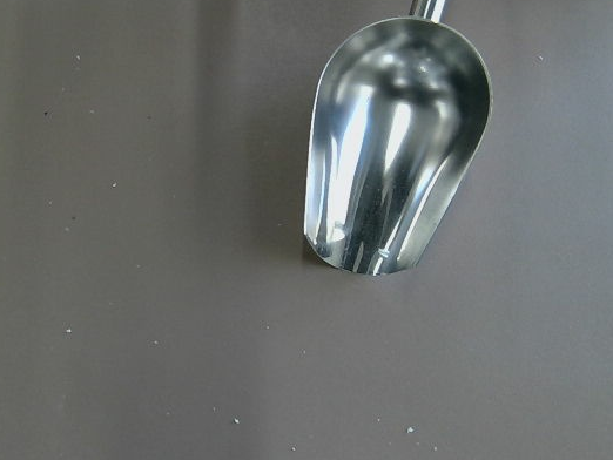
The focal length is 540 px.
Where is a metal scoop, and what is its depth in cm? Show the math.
Pixel: (396, 156)
Edges: (320, 80), (483, 134)
Size in pixels = √((483 − 320)² + (134 − 80)²) = 172 px
True size ≈ 9.5 cm
Depth = focal length × true size ÷ size in pixels = 540 × 9.5 ÷ 172 = 29.8 cm
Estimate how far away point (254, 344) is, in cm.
33.1
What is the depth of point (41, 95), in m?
0.361
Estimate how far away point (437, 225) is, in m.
0.308
